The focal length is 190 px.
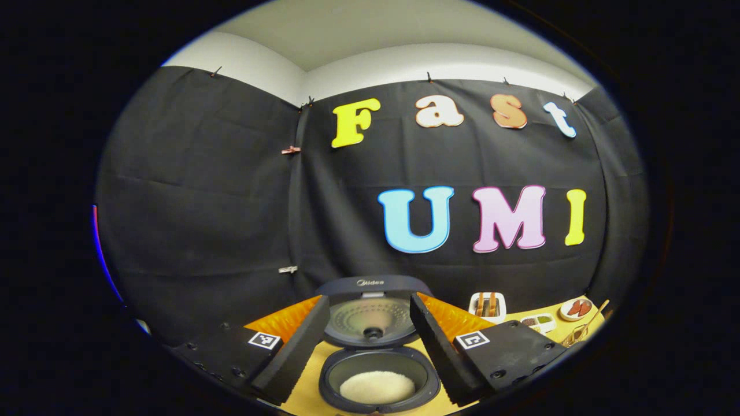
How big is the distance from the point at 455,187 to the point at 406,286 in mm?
610

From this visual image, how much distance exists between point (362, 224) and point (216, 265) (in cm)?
69.1

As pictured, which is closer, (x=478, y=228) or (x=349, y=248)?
(x=478, y=228)

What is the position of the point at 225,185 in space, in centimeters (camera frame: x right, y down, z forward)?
(-62.6, -13.2, 61.6)

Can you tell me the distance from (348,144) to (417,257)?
0.718 meters

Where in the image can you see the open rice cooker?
(376, 370)

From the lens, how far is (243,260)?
0.655m

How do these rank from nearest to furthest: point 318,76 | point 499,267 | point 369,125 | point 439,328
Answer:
1. point 439,328
2. point 499,267
3. point 369,125
4. point 318,76

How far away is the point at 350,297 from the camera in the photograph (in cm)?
23.0

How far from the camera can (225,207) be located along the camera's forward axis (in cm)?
60.9

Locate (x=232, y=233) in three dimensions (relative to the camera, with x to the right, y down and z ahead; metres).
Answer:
(-0.589, 0.106, 0.626)

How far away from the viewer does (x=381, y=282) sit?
23.9 centimetres

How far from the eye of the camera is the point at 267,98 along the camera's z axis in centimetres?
79.7

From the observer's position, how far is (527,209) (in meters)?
0.561

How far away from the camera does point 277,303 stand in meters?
0.758

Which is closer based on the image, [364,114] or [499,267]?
[499,267]

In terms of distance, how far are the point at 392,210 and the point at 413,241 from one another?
0.180 m

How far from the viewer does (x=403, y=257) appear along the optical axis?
2.464 ft
